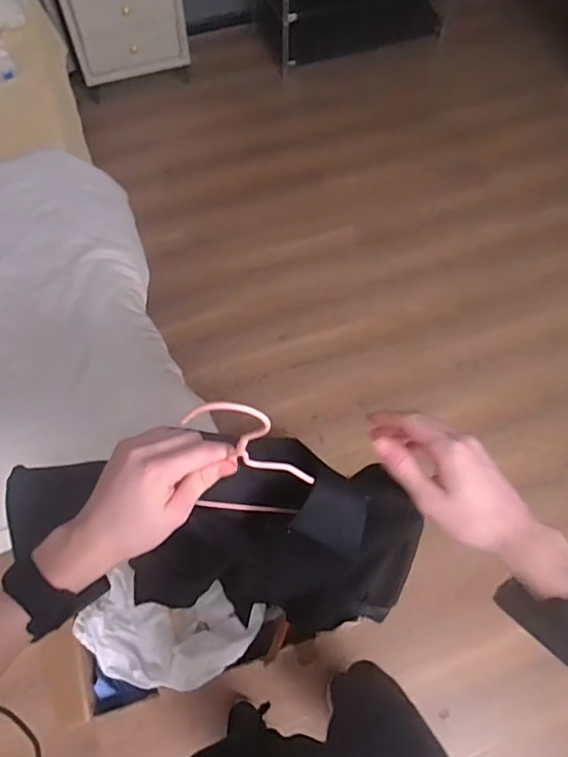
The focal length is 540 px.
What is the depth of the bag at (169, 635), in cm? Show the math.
Edge pixels: (76, 616), (249, 646)
Actual size: about 38.0 cm
Size in the image = sqrt((249 - 76)^2 + (646 - 616)^2) = 176 px
Depth = focal length * actual size / size in the image = 540 * 38.0 / 176 = 116.6 cm
